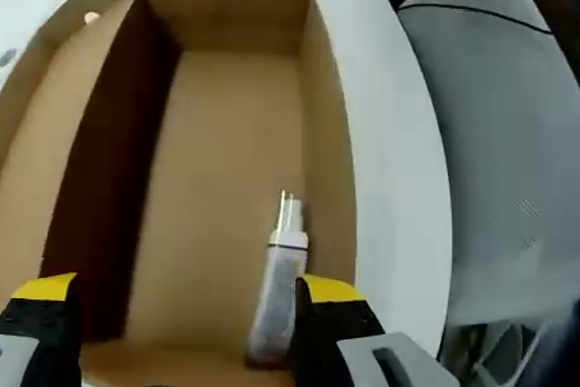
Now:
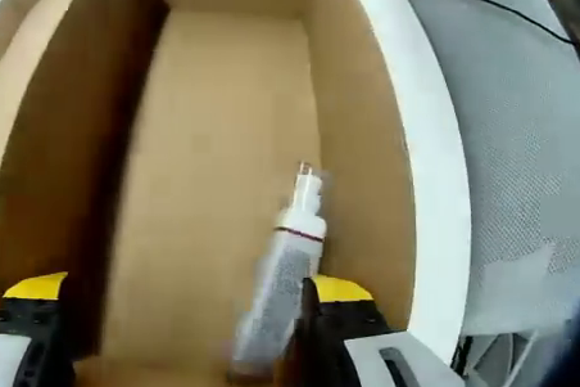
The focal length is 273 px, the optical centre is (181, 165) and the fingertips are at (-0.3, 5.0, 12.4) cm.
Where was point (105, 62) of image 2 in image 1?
[133, 103]
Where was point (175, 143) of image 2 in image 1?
[188, 167]
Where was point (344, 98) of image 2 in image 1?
[323, 130]
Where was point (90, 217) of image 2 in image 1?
[121, 225]
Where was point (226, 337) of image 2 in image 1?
[234, 323]
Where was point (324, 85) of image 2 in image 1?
[310, 117]
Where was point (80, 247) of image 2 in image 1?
[114, 249]
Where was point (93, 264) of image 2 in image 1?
[123, 262]
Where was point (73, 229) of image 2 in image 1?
[109, 234]
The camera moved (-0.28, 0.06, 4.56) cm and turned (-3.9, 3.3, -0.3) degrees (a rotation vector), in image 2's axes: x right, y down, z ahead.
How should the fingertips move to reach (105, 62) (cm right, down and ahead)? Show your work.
Match in image 1: (133, 103)
Lens distortion: too large to triangulate
Estimated depth ≈ 16.1 cm
Right of the camera ≈ -4.9 cm
Down from the camera ≈ -6.6 cm
Offset = (right, down, depth) − fingertips = (-4.9, -6.6, 16.1) − (-0.3, 5.0, 12.4) = (-4.6, -11.6, 3.7) cm
Would closing now pinch that exact spot? no
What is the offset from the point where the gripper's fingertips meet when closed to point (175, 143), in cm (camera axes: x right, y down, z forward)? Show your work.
Match in image 1: (188, 167)
Lens distortion: small
Without the rotation = (188, 167) rotated by (3.9, -3.3, 0.3) degrees = (172, 148)
Disparity in y = 148 − 143 = 5 px, too small to triangulate
Estimated depth ≈ 18.0 cm
Right of the camera = (x − centre x) × depth ÷ focal length = (175 − 181) × 18.0 ÷ 273 = -0.4 cm
Down from the camera = (y − centre y) × depth ÷ focal length = (143 − 165) × 18.0 ÷ 273 = -1.5 cm
Offset = (right, down, depth) − fingertips = (-0.4, -1.5, 18.0) − (-0.3, 5.0, 12.4) = (-0.1, -6.5, 5.6) cm
Would closing now pinch that exact spot? no
